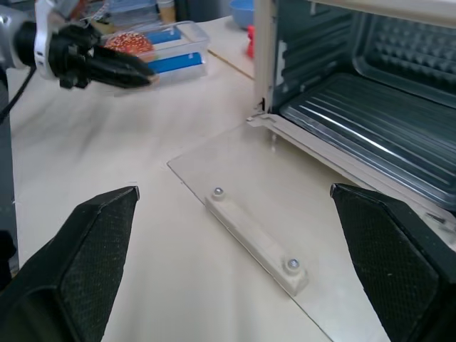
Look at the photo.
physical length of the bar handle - 11.9 centimeters
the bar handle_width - 2.3 centimeters
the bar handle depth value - 24.9 centimeters
